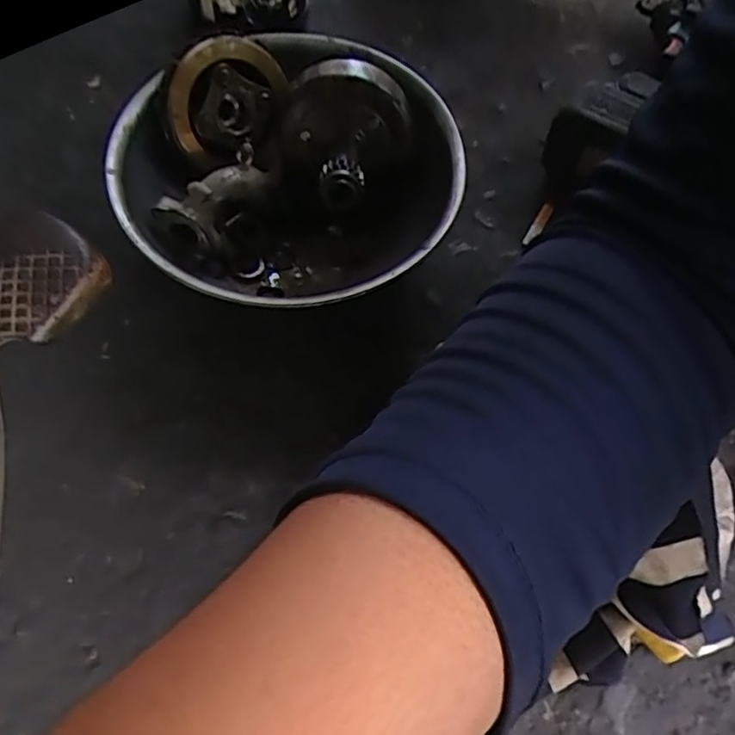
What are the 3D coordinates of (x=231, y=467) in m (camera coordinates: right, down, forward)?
(-0.099, 0.073, 0.445)

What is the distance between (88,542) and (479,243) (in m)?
0.380

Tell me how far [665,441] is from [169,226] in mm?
397

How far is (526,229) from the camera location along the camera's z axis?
534 mm

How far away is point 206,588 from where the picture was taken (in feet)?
1.334

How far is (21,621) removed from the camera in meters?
0.397

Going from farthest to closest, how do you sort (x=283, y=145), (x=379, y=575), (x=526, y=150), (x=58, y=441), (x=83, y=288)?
(x=526, y=150)
(x=283, y=145)
(x=58, y=441)
(x=83, y=288)
(x=379, y=575)

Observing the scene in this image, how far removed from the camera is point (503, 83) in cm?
61.2

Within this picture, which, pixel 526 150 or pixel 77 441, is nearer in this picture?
pixel 77 441

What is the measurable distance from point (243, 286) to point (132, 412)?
0.428 feet

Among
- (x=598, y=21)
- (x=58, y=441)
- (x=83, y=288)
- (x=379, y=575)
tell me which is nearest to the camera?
(x=379, y=575)

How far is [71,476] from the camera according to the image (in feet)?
1.427

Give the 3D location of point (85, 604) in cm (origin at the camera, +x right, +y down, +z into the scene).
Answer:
(-18.4, 15.5, 40.0)

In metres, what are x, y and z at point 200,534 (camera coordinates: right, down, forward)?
(-0.115, 0.116, 0.422)

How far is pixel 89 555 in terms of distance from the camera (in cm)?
41.3

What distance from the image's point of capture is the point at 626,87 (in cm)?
50.6

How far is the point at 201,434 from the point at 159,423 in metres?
0.033

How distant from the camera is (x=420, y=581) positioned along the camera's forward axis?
0.333 ft

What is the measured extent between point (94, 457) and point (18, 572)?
87mm

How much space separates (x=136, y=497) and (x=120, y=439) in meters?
0.046

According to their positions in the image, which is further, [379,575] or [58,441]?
[58,441]

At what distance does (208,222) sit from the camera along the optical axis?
46.6 centimetres

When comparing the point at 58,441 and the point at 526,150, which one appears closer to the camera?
the point at 58,441
